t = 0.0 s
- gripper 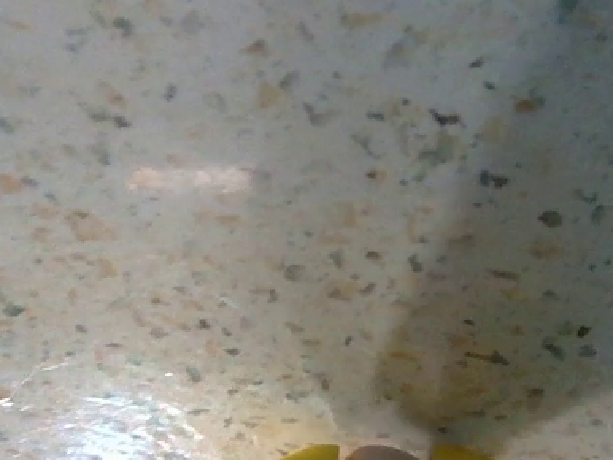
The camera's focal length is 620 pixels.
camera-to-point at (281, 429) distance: 9 centimetres
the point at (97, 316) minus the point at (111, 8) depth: 3 centimetres
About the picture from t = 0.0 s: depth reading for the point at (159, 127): 7 centimetres
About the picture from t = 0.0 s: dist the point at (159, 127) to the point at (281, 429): 5 centimetres
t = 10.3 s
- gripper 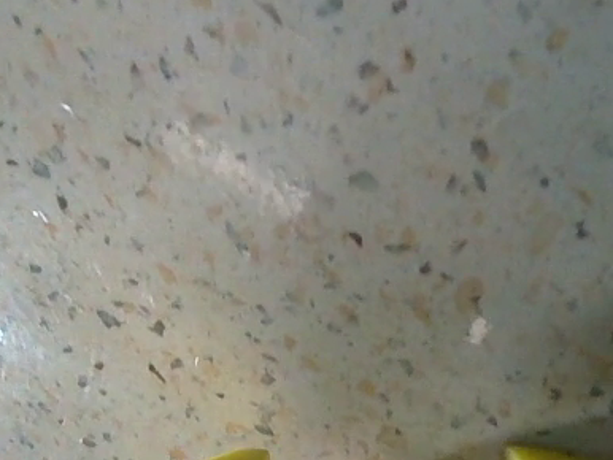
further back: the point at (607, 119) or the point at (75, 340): The point at (75, 340)
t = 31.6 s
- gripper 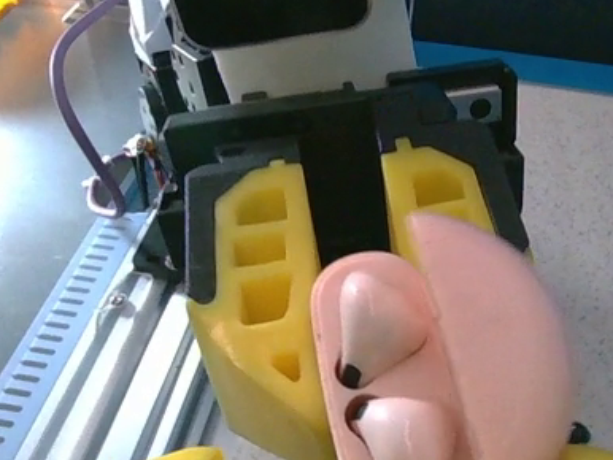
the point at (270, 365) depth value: 11 centimetres
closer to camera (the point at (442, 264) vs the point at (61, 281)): The point at (442, 264)
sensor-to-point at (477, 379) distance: 8 centimetres
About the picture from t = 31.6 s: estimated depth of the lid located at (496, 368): 8 centimetres
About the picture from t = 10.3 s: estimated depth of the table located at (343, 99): 7 centimetres
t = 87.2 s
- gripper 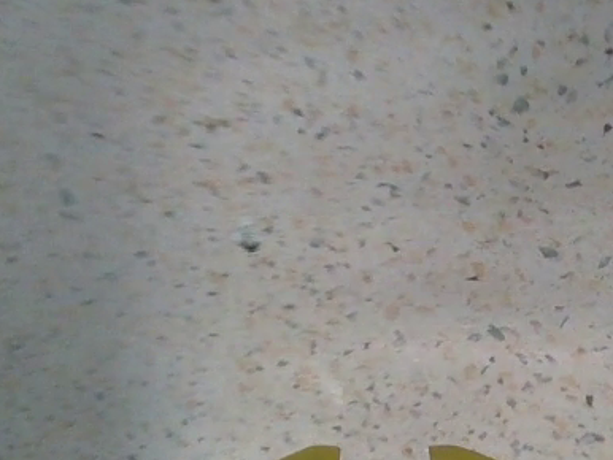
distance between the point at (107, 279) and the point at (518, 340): 13 centimetres
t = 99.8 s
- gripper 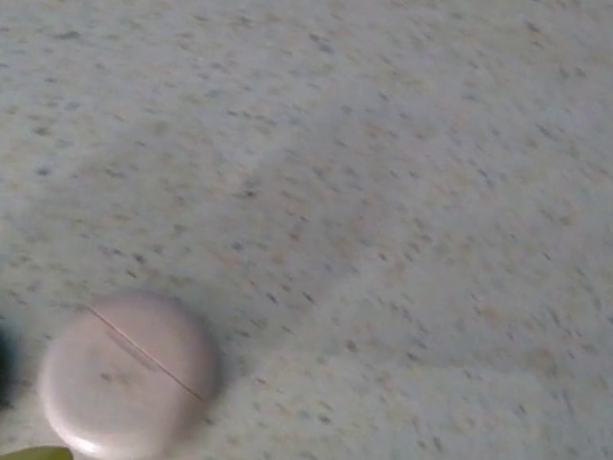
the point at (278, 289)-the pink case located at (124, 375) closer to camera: The pink case located at (124, 375)
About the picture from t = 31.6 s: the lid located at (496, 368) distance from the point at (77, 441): 38 centimetres
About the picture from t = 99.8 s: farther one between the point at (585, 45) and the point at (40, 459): The point at (585, 45)
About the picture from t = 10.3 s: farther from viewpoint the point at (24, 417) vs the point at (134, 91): The point at (24, 417)
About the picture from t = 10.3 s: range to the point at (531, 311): 7 centimetres
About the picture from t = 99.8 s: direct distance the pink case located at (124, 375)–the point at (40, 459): 9 centimetres
